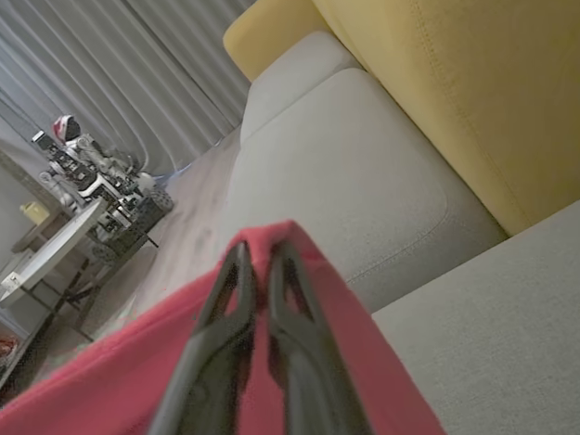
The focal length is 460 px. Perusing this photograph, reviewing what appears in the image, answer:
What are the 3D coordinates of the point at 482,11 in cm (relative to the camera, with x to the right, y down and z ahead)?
(19.9, -21.5, 48.8)

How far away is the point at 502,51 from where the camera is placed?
0.504m

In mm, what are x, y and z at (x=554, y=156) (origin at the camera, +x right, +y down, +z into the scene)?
(313, -73, 564)

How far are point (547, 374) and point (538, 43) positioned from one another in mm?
339

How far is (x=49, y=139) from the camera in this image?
2897mm

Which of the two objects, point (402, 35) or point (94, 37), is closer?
point (402, 35)

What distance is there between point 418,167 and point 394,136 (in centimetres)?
15.6

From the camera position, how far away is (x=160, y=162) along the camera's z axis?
415.7 centimetres

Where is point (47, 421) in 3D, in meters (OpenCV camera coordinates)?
(-0.064, 0.054, 0.116)

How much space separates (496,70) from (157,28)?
11.942 feet

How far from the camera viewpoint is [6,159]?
335.7 centimetres

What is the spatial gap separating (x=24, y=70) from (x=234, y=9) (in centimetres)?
190.7

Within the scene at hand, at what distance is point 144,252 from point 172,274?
0.745 m

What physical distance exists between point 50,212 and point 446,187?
318.1 centimetres

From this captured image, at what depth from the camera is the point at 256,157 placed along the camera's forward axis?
1415 mm

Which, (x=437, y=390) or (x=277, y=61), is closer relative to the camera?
(x=437, y=390)

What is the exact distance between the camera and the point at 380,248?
2.301 ft

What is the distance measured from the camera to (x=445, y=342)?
447mm

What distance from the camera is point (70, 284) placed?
10.752ft

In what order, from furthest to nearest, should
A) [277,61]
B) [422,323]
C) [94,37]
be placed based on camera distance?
[94,37] → [277,61] → [422,323]

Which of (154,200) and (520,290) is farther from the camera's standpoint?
(154,200)

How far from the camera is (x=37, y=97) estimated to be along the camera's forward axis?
3891mm

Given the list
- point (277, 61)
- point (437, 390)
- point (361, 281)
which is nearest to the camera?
point (437, 390)
